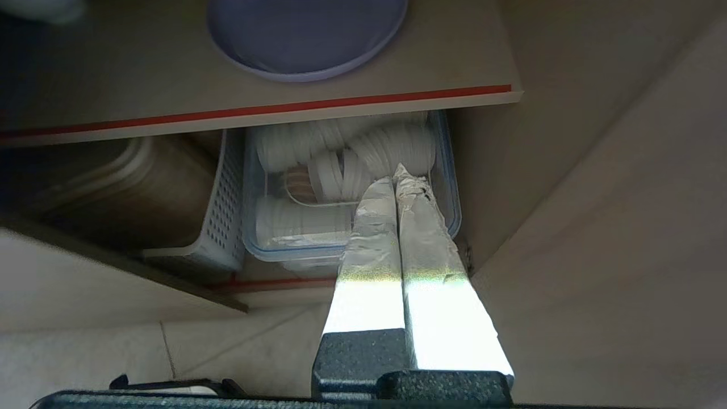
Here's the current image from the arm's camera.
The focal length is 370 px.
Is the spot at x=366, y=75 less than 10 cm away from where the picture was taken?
no
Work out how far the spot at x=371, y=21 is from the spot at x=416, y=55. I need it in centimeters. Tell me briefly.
A string stretched from the spot at x=371, y=21 to the spot at x=416, y=55 would measure 6.3 cm.
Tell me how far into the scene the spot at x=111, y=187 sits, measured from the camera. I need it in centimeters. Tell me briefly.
The spot at x=111, y=187 lies at roughly 44.0 cm from the camera.
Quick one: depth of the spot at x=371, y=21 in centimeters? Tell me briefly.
The spot at x=371, y=21 appears at a camera distance of 36.6 cm.
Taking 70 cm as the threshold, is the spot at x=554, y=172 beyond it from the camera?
no
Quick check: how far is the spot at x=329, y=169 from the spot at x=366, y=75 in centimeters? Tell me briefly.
The estimated distance from the spot at x=366, y=75 to the spot at x=329, y=169 is 21.5 cm.
